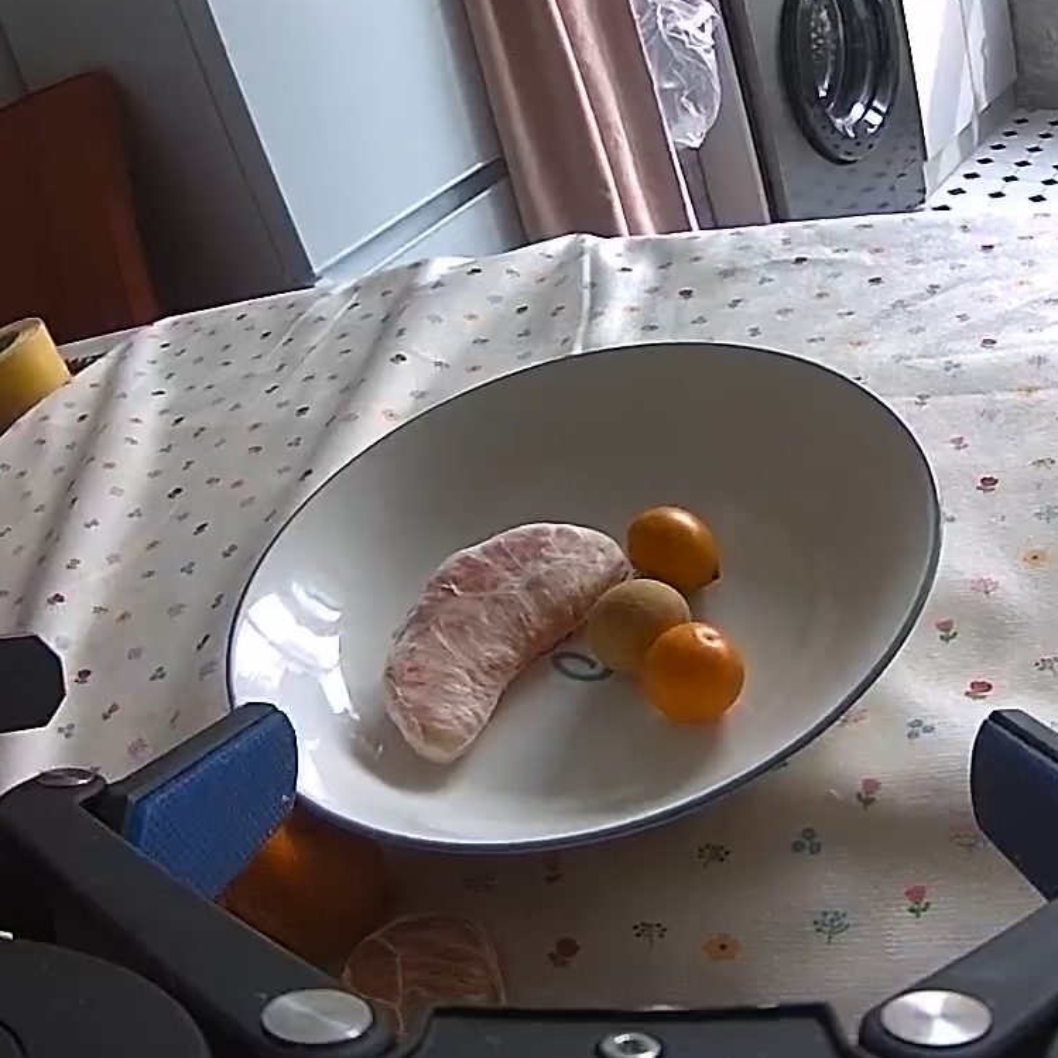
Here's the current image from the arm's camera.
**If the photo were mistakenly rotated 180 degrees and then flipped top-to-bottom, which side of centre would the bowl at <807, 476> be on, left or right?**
left

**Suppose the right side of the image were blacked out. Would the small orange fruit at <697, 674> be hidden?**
yes

